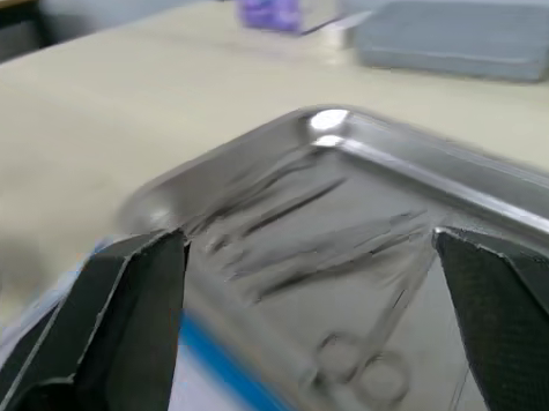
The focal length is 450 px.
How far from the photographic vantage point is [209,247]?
0.905 ft

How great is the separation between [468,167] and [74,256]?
265 mm

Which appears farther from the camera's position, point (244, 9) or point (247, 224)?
point (244, 9)

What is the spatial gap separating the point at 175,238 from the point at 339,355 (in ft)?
0.459

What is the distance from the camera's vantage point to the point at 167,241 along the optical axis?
0.281 feet

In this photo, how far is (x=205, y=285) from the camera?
24.5 centimetres

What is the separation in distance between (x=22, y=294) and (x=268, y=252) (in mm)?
143

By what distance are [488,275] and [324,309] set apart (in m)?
0.157

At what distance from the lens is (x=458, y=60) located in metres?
0.481

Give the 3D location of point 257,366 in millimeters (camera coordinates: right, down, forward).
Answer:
(-8, 72, 201)

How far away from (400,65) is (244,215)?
30.2 centimetres

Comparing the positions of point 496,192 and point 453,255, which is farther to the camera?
point 496,192

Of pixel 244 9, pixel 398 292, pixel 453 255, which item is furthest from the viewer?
pixel 244 9

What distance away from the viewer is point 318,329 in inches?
8.62

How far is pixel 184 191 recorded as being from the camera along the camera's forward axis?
1.032 ft

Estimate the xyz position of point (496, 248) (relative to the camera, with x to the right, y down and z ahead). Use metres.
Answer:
(0.039, 0.008, 0.080)

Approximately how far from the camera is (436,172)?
32.8 cm

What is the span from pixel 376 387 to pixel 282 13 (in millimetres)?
594

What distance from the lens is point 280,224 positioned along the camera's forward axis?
0.294m

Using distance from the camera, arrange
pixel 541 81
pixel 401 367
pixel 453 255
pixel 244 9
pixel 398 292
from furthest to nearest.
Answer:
pixel 244 9, pixel 541 81, pixel 398 292, pixel 401 367, pixel 453 255

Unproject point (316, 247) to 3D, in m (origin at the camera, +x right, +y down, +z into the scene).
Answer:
(0.025, 0.025, 0.273)

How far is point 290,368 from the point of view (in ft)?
0.653

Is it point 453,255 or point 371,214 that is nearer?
point 453,255
